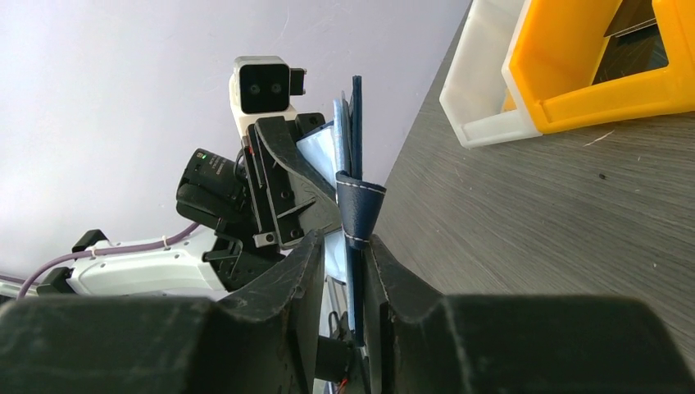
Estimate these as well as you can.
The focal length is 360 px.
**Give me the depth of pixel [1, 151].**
Roughly 0.661 m from the viewpoint.

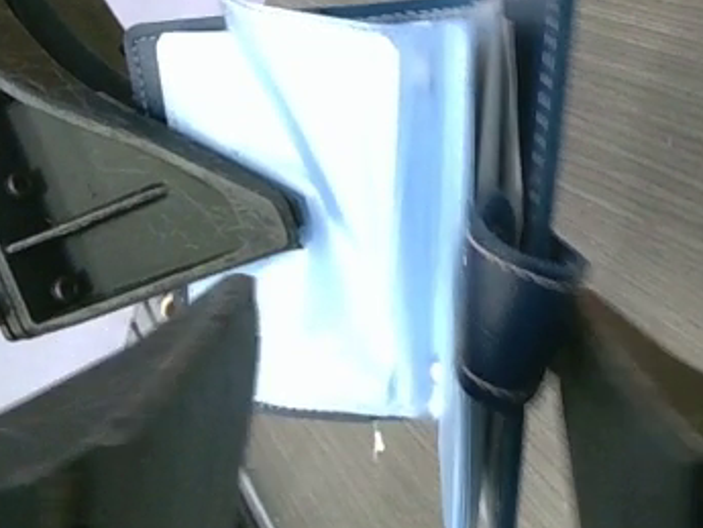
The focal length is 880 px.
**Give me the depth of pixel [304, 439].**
Roughly 0.515 m from the viewpoint.

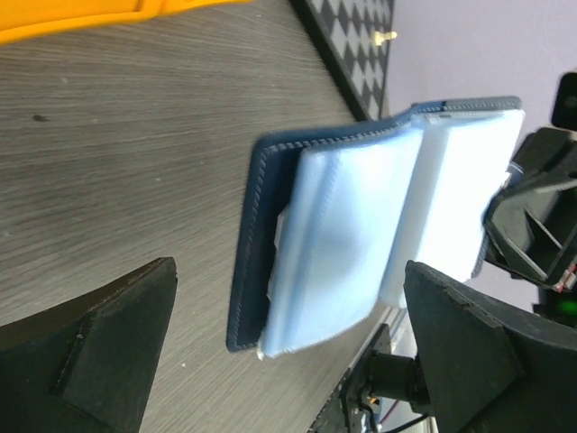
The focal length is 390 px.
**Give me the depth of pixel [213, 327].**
Roughly 0.304 m from the viewpoint.

